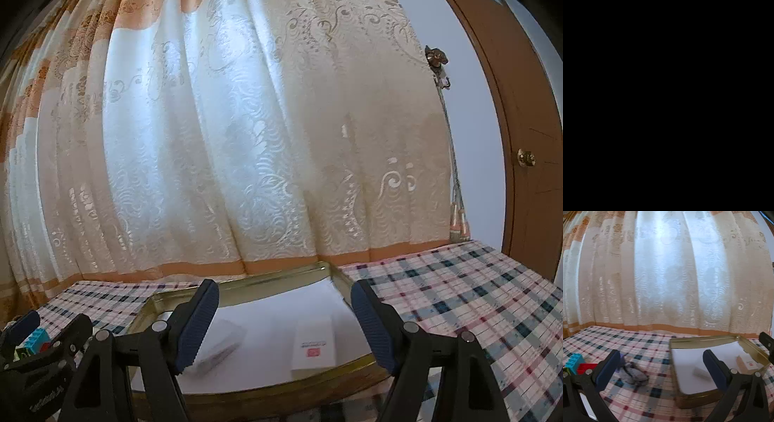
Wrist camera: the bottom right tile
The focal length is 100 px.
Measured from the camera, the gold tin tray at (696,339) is 0.308m away.
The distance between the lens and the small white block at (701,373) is 0.192m.
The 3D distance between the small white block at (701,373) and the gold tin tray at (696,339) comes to 0.129m.
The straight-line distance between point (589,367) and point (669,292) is 0.394m.
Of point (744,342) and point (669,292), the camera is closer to point (744,342).
